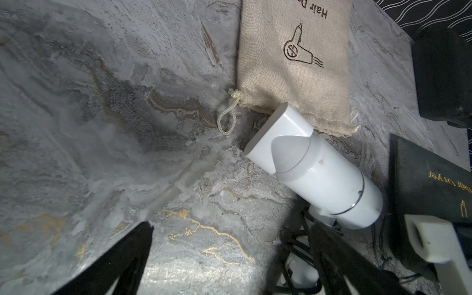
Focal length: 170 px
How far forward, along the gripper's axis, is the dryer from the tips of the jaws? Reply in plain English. Around 6.8 centimeters forward.
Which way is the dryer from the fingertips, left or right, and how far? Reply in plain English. 8.0 centimeters to the right, roughly.
